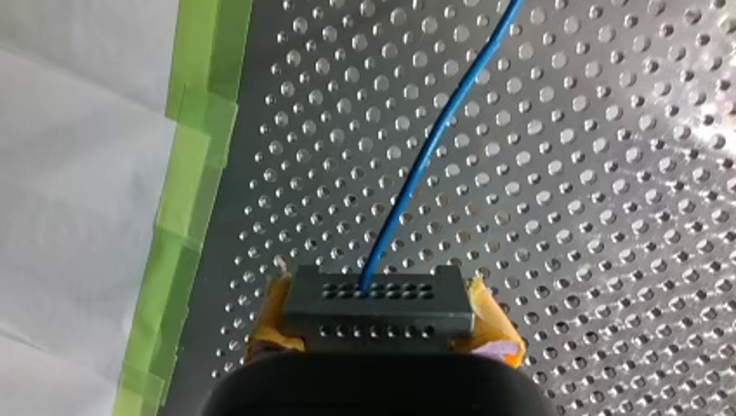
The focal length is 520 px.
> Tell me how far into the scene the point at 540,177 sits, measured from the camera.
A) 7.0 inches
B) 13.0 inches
B
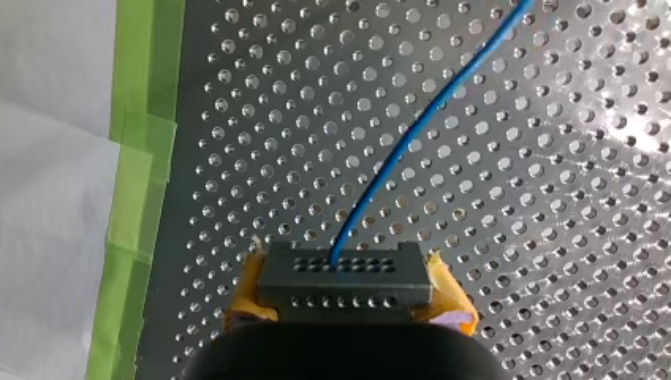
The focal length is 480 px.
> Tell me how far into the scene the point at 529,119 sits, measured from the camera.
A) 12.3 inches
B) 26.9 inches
A
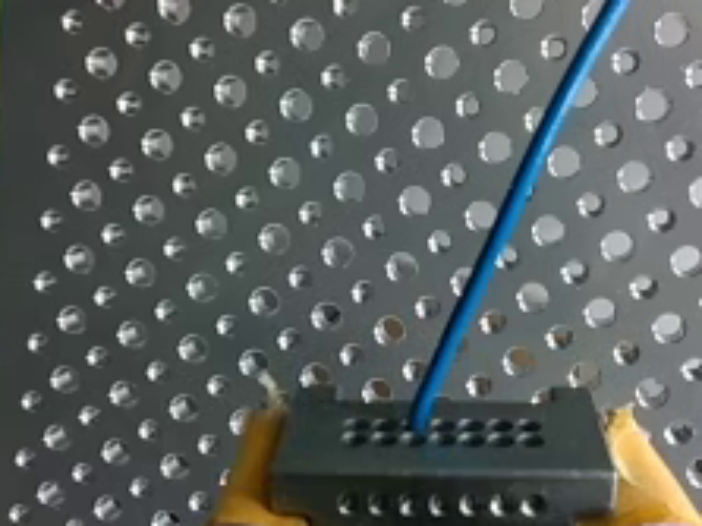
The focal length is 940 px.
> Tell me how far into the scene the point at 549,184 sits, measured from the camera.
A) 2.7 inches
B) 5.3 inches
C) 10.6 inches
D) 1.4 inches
C
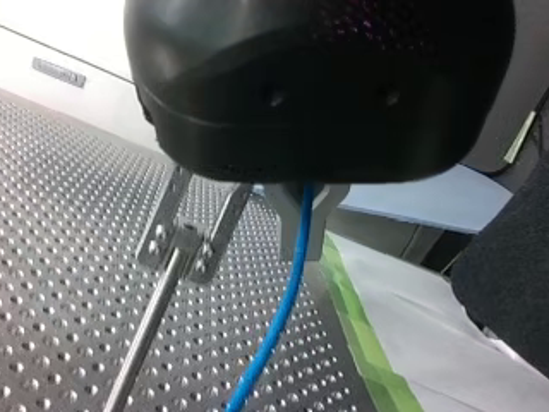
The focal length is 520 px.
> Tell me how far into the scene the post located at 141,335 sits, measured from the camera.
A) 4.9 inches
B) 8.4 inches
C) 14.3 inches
B
